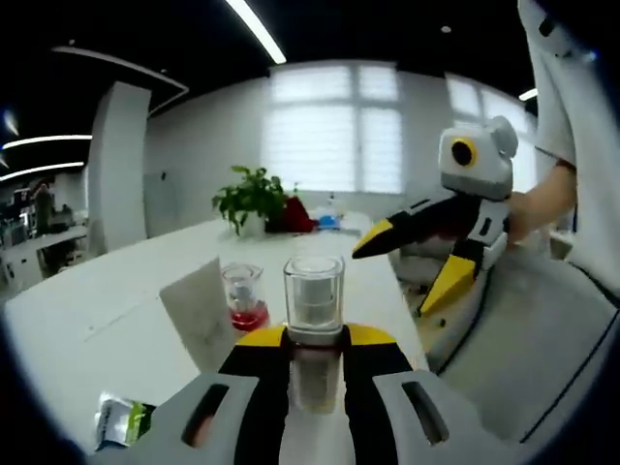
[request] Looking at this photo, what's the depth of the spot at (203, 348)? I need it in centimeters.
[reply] 10.5 cm
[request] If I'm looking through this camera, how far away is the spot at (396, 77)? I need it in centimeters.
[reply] 193.9 cm
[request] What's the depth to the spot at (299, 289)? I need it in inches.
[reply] 3.4 in
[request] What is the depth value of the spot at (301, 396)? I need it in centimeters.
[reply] 10.0 cm
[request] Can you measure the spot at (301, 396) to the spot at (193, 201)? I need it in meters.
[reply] 3.165 m
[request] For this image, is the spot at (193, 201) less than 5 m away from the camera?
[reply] yep
